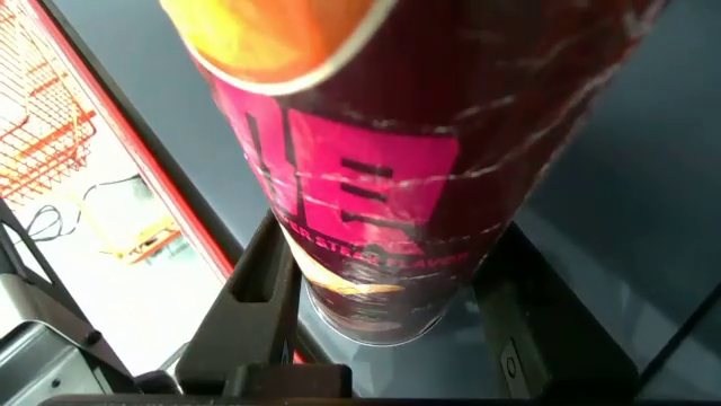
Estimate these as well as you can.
Seen from the camera, the spot at [33, 354] lies at a depth of 0.28 m.
The straight-line distance between the spot at [417, 350] and the spot at [69, 347] is 0.29 m.
From where the picture was taken, the spot at [69, 347] is about 0.29 m away.
Going straight from the spot at [60, 364] to the spot at [56, 380] covers 0.01 m.
For the spot at [417, 350] versus the spot at [56, 380], the deeper object is the spot at [56, 380].
Measured from the camera, the farther of the spot at [61, 319] and the spot at [372, 381] is the spot at [61, 319].
The z-distance from the camera to the spot at [60, 364] is 0.29 m.
